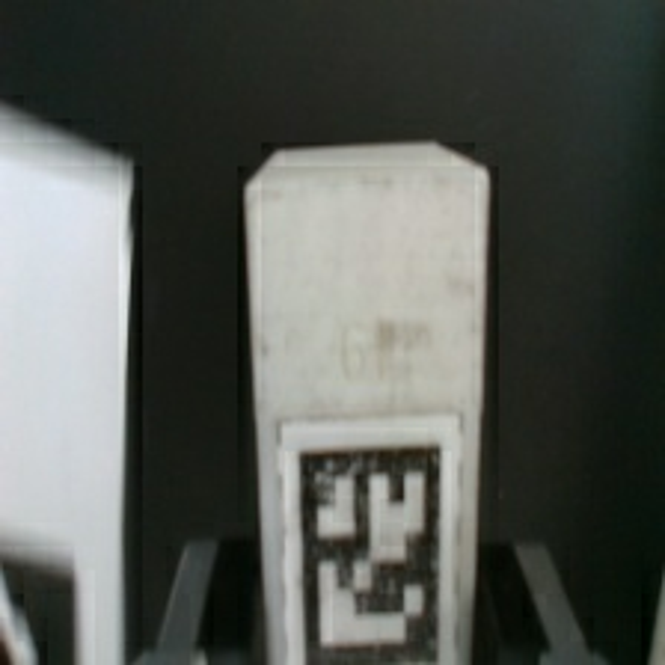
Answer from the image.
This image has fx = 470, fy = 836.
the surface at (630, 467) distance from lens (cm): 11
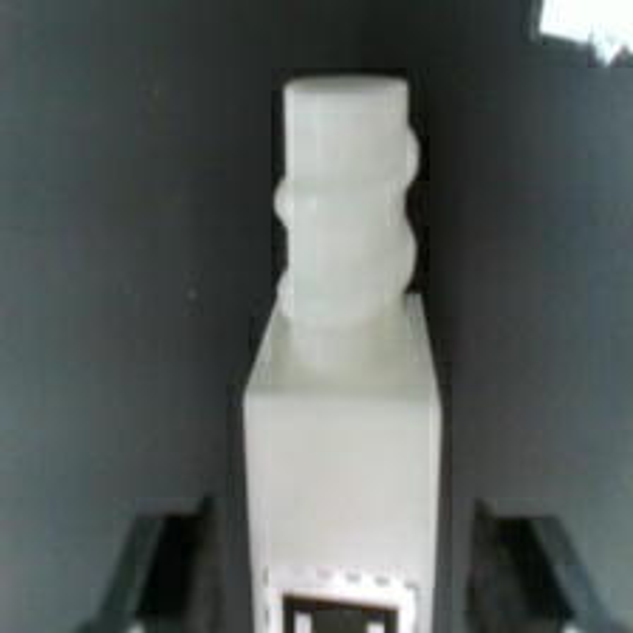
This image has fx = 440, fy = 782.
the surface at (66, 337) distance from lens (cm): 11
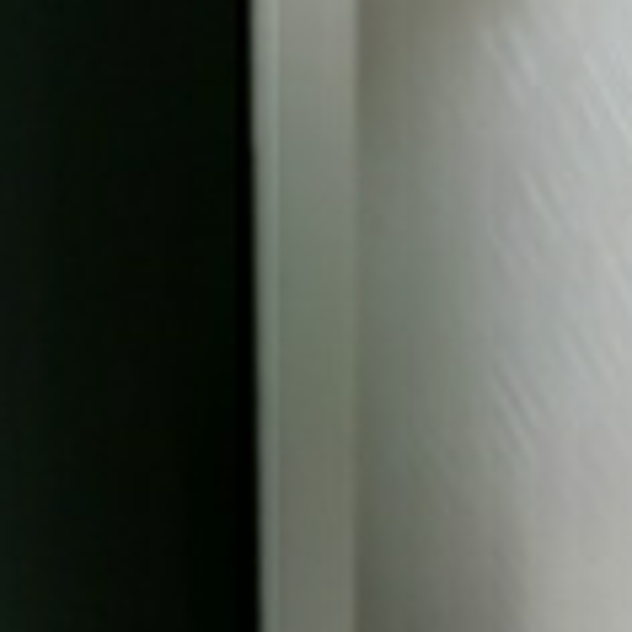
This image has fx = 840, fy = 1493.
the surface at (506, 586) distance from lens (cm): 11
